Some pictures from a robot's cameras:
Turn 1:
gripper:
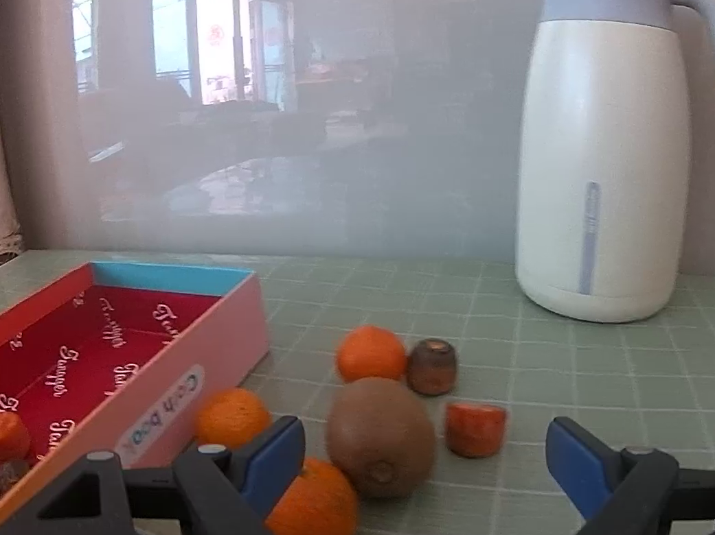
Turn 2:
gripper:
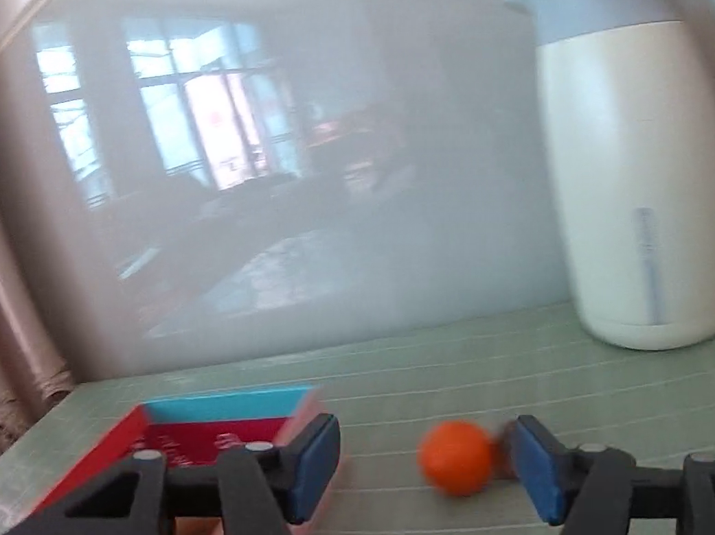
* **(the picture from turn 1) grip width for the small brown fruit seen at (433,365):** 1.1 in.
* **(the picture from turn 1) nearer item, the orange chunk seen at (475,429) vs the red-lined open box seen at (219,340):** The orange chunk.
